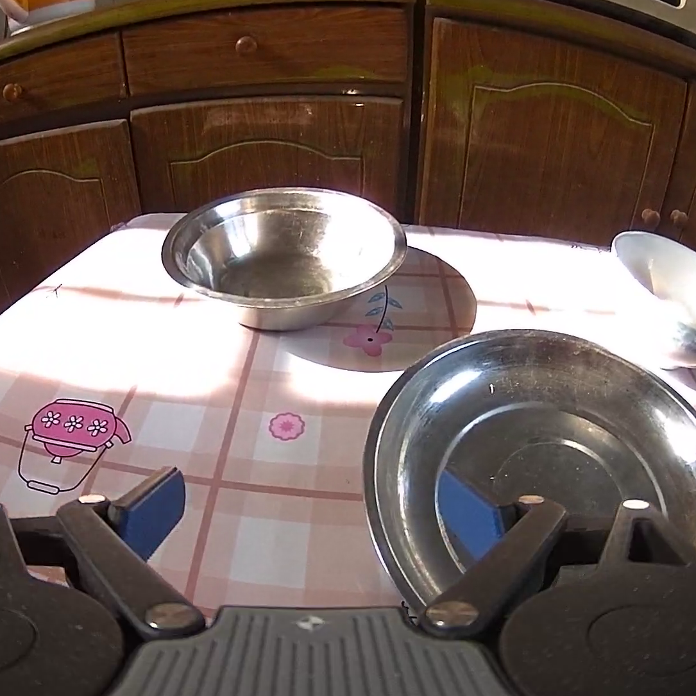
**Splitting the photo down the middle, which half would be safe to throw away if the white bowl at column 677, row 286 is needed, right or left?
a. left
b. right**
a. left

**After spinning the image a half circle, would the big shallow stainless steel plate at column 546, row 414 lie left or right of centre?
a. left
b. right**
a. left

